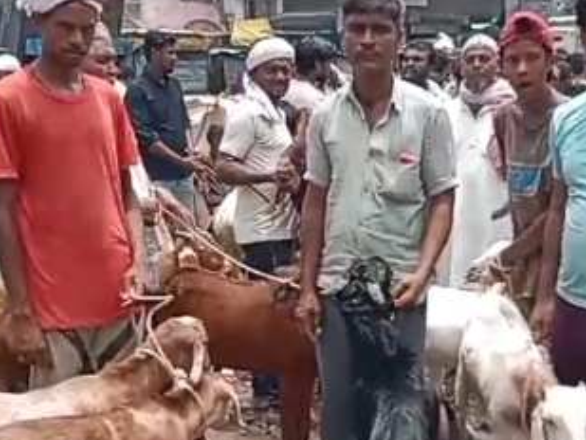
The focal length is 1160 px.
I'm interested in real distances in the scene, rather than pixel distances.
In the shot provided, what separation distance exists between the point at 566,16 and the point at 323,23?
1963cm

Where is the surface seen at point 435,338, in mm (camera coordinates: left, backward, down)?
(-607, -4911, 506)

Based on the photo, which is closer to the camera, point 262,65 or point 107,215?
point 107,215

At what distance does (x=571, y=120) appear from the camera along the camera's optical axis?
3.49m

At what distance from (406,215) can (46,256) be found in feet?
3.99

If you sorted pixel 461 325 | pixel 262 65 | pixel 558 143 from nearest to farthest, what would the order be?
pixel 558 143 < pixel 461 325 < pixel 262 65

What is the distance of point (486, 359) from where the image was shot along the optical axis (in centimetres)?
427

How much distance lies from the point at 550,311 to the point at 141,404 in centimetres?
137

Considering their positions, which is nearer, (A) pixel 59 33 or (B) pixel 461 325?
(A) pixel 59 33

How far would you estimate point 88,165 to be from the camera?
149 inches

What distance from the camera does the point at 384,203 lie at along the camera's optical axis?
3.94m

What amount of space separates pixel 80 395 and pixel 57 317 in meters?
0.34

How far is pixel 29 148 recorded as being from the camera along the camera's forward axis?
369 centimetres

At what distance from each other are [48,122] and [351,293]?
113 centimetres

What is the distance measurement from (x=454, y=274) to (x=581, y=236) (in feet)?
8.30

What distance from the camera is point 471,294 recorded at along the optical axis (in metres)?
5.03

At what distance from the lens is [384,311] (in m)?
3.76

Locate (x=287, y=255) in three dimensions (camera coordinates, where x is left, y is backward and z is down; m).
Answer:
(0.03, -6.29, 0.19)

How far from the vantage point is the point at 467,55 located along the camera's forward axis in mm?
6540

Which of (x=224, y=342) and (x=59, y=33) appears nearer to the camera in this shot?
(x=59, y=33)

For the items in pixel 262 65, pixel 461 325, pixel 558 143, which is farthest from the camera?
pixel 262 65

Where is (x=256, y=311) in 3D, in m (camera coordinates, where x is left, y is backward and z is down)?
(0.16, -5.00, 0.40)

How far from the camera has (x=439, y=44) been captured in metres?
11.2
